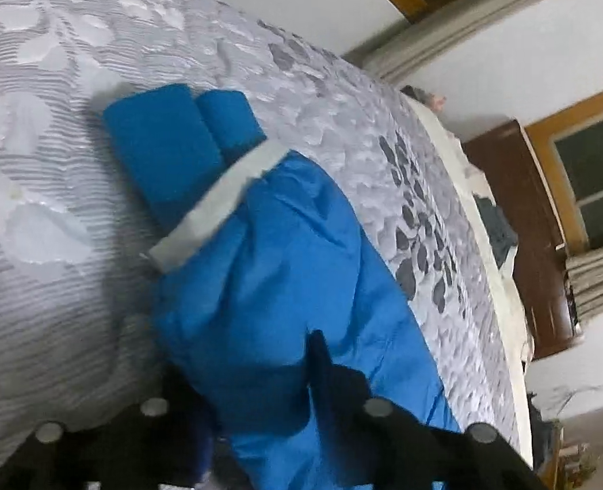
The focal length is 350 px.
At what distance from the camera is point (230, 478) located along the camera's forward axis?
0.113m

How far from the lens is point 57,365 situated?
8.3 centimetres

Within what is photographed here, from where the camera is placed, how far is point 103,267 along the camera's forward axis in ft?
0.344

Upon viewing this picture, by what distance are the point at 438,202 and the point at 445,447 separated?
1.301ft

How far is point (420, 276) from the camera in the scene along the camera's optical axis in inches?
11.69

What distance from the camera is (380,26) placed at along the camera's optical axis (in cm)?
147.0

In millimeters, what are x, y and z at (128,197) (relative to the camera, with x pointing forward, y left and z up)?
(119, 64, 18)

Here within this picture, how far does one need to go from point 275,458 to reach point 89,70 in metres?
0.166

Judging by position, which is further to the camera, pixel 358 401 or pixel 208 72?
pixel 208 72

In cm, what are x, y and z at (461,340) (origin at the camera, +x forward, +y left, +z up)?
(34.5, -17.4, -10.0)

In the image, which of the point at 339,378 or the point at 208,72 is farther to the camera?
the point at 208,72

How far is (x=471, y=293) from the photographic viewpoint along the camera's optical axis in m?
0.419

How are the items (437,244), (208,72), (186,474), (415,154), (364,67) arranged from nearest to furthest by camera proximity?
(186,474) < (208,72) < (437,244) < (415,154) < (364,67)

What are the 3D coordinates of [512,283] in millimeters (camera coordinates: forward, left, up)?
(2205, -1522, -256)

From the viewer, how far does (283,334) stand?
103 mm

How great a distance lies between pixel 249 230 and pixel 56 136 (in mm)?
81

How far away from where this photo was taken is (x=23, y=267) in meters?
0.083

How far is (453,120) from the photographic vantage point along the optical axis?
2532 mm

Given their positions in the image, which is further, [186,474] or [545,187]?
[545,187]

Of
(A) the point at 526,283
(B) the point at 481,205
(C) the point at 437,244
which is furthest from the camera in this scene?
(A) the point at 526,283

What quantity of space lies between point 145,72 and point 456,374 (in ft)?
1.165

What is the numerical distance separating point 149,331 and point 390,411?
0.082 metres

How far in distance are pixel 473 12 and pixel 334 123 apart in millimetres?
1671
